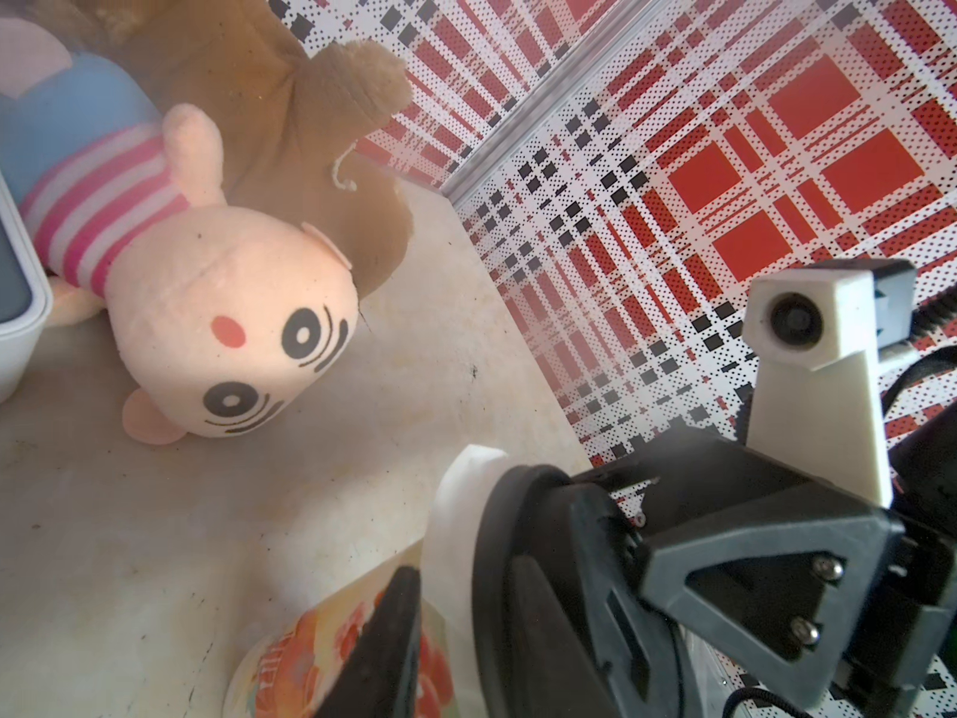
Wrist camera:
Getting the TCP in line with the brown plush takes 126 millimeters to the left and 123 millimeters up.
